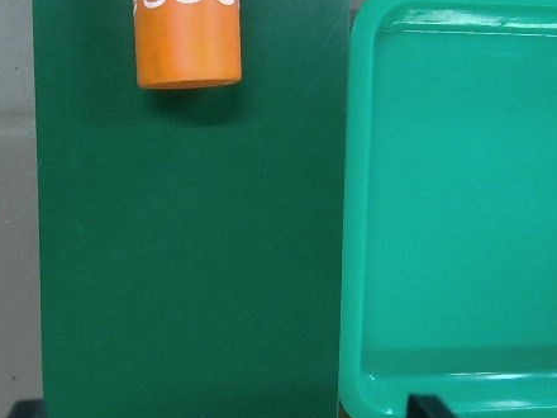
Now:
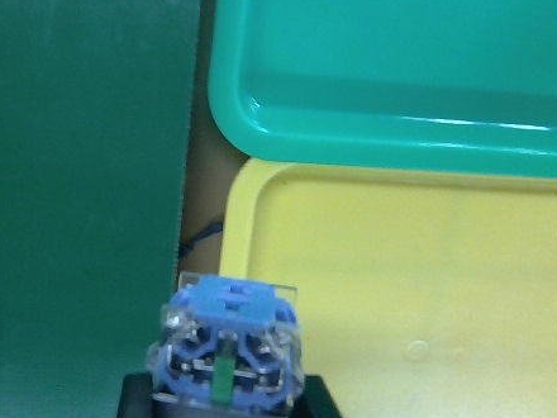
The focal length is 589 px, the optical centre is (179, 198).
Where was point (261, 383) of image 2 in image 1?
out of view
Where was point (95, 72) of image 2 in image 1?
[265, 412]
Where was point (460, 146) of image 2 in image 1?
[544, 407]
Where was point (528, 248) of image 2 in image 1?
out of view
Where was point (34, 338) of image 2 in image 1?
out of view
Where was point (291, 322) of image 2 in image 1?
out of view
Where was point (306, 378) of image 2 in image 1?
on the gripper
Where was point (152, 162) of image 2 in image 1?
out of view
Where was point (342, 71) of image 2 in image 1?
[436, 344]
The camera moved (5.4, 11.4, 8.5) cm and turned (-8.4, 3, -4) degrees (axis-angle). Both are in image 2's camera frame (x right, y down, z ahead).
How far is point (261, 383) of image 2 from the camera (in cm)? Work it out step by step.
Same point in image 1: out of view, so can't triangulate
Estimated depth ≈ 14.4 cm
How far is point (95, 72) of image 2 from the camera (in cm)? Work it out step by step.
Same point in image 1: (265, 412)
Lens distortion: small
Without the rotation = (265, 412) rotated by (8.4, -3, 4) degrees = (219, 322)
Parallax in y = 322 - 72 = 250 px
Pixels from centre = 322 - 198 = 124 px
Depth = (focal length · move down - pixels from centre · move ahead) / parallax = (589 · 11.4 - 124 · 8.5) / 250 = (6714.6 - 1054) / 250 = 5660.6 / 250 = 22.6 cm
